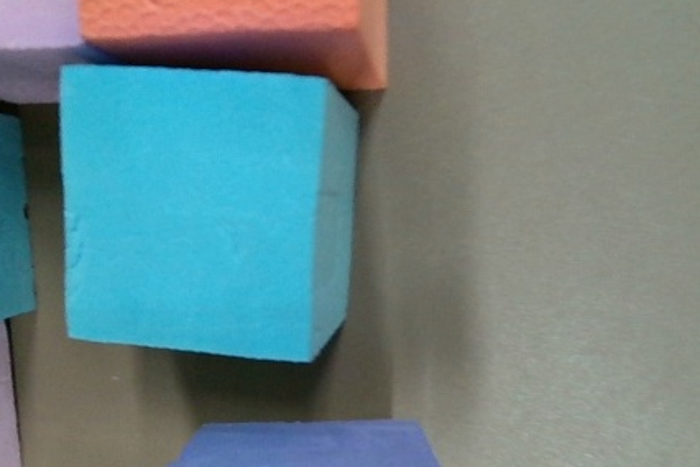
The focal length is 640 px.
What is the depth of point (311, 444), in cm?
14.5
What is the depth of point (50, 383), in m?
0.21
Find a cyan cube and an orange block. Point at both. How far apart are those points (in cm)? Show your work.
Cyan cube: at (209, 178), depth ≈ 13.4 cm
Orange block: at (290, 0), depth ≈ 12.5 cm
Offset across the image ≈ 3.7 cm
Depth offset = 13.4 − 12.5 = 0.9 cm
Total distance = √(offset across the image² + depth offset²) = √(3.7² + 0.9²) = 3.8 cm
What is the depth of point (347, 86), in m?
0.17
